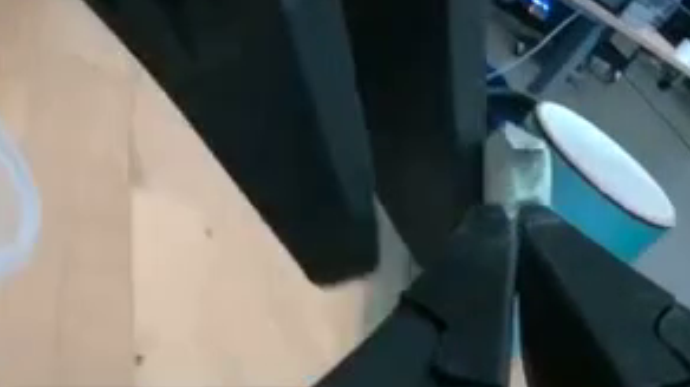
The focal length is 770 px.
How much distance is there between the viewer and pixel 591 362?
0.069 meters

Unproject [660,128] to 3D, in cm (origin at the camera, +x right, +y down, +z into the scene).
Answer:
(201.7, -40.9, 467.4)

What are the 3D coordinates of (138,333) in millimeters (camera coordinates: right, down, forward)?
(-75, 51, 301)

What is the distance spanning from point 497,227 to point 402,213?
0.132 ft

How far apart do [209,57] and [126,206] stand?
9.57 inches

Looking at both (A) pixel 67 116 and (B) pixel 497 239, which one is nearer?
(B) pixel 497 239

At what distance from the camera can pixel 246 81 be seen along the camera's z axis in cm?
11.2

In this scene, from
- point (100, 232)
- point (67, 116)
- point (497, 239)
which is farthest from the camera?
point (67, 116)

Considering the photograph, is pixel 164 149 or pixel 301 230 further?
pixel 164 149

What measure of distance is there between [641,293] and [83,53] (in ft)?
1.249

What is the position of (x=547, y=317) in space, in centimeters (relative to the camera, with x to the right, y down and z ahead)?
(2.2, 1.3, 8.4)

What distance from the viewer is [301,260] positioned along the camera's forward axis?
0.381 ft

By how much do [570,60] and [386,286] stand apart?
9.030 ft

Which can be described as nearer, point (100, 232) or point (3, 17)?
point (100, 232)

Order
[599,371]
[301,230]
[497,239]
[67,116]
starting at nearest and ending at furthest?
1. [599,371]
2. [497,239]
3. [301,230]
4. [67,116]

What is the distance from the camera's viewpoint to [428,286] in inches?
3.10

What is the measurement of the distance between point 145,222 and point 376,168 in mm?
225

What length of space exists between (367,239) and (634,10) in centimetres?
281.1

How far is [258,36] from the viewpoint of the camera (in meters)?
0.109

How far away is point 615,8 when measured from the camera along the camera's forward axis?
2558 mm

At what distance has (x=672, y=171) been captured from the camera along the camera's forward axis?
4.079 m

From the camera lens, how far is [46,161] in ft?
1.104

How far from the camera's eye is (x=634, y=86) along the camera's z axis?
199.76 inches
